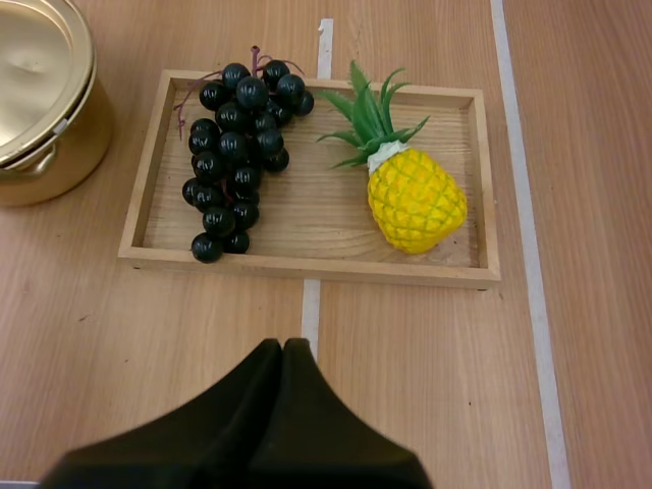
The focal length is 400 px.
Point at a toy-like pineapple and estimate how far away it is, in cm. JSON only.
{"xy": [418, 203], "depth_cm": 24.3}
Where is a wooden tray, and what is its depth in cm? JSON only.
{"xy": [316, 229], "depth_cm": 29.5}
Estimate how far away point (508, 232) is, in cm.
30.6
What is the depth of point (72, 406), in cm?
25.9
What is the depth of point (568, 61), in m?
0.361
